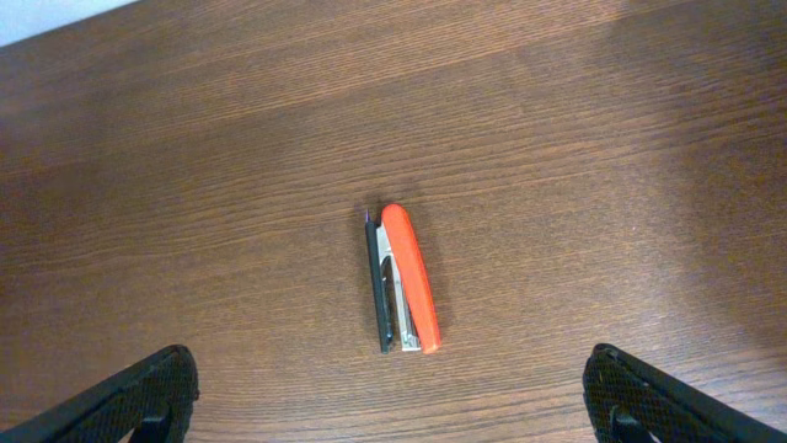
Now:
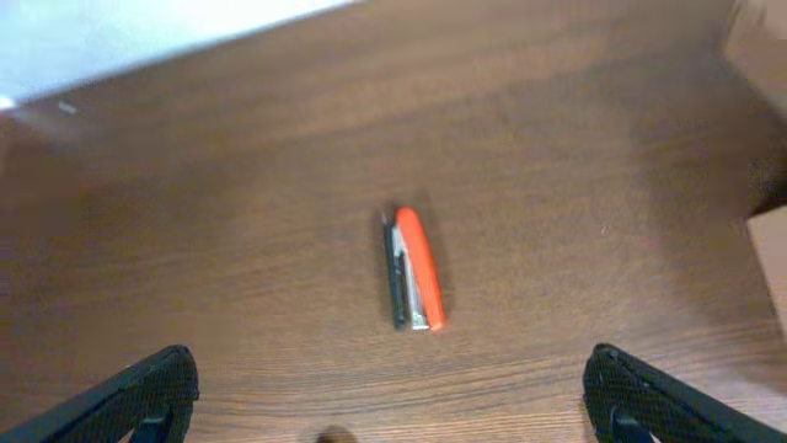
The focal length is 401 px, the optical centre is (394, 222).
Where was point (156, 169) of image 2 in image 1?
[96, 155]
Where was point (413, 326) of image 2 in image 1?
[403, 348]
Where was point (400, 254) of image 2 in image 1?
[385, 259]
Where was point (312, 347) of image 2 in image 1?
[285, 368]
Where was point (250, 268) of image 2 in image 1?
[209, 274]
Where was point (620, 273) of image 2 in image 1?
[653, 281]
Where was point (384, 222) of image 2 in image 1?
[366, 220]
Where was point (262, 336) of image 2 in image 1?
[226, 354]
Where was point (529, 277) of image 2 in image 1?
[542, 285]
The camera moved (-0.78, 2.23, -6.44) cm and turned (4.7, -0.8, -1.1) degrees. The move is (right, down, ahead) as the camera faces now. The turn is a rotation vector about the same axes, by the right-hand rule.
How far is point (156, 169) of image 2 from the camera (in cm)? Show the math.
Match in image 1: (96, 155)
Lens distortion: small
With the camera's turn undone = (96, 155) rotated by (-4.7, 0.8, 1.1) degrees = (109, 183)
Shift in x = 109 − 156 = -47 px
Pixels from centre = 109 − 394 = -285 px
Depth = (focal length × move right − pixels from centre × move ahead) / shift = (401 × (-0.78) − (-285) × (-6.44)) / (-47) = (-312.78 − 1835.4) / (-47) = -2148.18 / (-47) = 45.7 cm
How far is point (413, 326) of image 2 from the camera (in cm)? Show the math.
Match in image 1: (403, 348)
Lens distortion: small
With the camera's turn undone = (403, 348) rotated by (-4.7, 0.8, 1.1) degrees = (406, 385)
Shift in y = 385 − 326 = 59 px
Pixels from centre = 385 − 222 = 163 px
Depth = (focal length × move down − pixels from centre × move ahead) / shift = (401 × 2.23 − 163 × (-6.44)) / 59 = (894.23 − (-1049.72)) / 59 = 1943.95 / 59 = 32.9 cm
